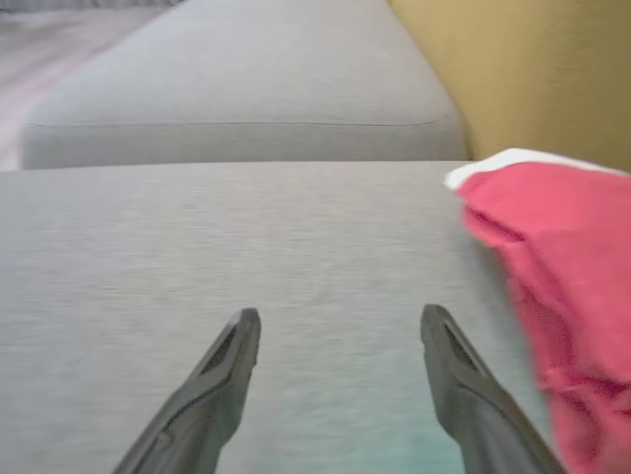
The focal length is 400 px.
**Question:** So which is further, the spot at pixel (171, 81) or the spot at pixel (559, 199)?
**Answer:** The spot at pixel (171, 81)

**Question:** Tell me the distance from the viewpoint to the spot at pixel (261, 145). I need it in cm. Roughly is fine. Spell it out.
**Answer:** Fifty-one centimetres

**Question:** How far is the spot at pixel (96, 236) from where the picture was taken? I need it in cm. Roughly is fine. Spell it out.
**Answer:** Twenty-two centimetres

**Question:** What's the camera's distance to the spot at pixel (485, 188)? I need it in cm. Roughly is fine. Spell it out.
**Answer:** Twenty centimetres

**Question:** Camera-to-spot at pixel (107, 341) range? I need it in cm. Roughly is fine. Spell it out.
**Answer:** Sixteen centimetres

